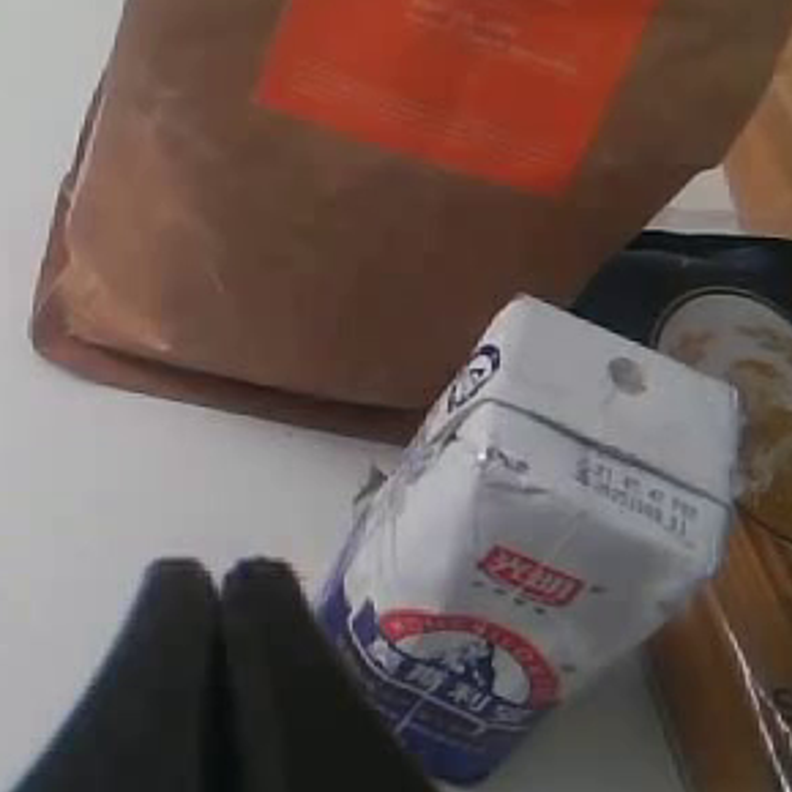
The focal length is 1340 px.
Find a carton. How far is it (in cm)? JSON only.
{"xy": [533, 539], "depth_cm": 21.9}
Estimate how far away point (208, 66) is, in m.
0.259
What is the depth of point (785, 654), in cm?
29.7
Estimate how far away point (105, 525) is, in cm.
30.2
